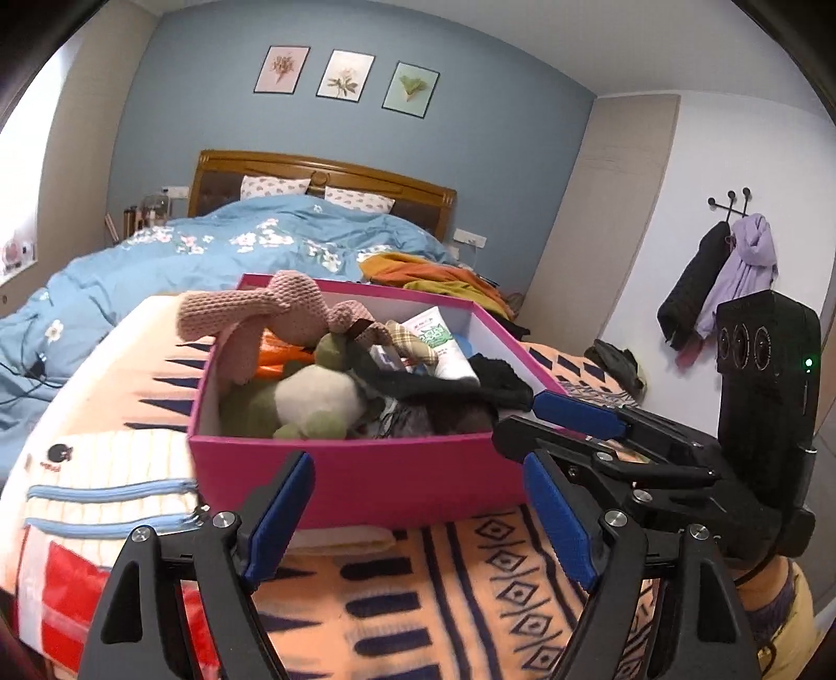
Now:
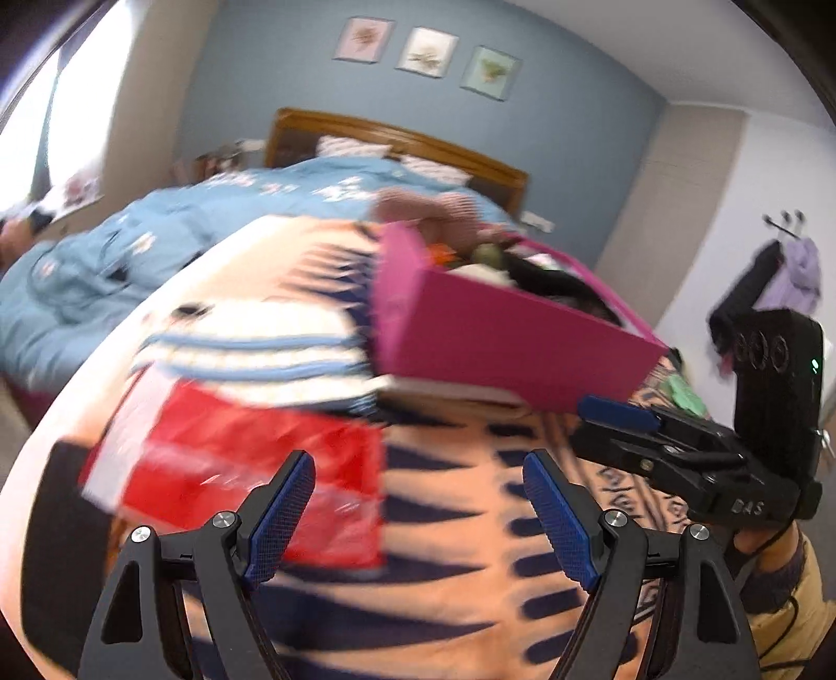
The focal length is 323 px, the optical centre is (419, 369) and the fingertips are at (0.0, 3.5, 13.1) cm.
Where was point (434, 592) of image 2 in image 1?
out of view
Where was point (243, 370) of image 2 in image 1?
[99, 525]
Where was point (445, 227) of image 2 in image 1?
[276, 320]
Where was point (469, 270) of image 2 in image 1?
[296, 384]
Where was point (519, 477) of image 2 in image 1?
[377, 630]
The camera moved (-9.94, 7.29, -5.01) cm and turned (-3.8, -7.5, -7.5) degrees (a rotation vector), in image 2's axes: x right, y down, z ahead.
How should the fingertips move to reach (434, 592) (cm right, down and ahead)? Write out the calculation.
In image 1: out of view, so can't triangulate
Depth ≈ 14.0 cm
Right of the camera ≈ 0.8 cm
Down from the camera ≈ 11.7 cm
From the fingertips = (right, down, depth) - fingertips = (0.8, 11.7, 14.0) - (0.0, 3.5, 13.1) = (0.8, 8.2, 0.9) cm
Would closing now pinch that exact spot? no
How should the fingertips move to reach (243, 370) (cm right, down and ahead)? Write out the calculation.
In image 1: (99, 525)
Lens distortion: too large to triangulate
Depth ≈ 20.5 cm
Right of the camera ≈ -12.5 cm
Down from the camera ≈ 0.1 cm
From the fingertips = (right, down, depth) - fingertips = (-12.5, 0.1, 20.5) - (0.0, 3.5, 13.1) = (-12.5, -3.4, 7.4) cm
Would closing now pinch that exact spot? no
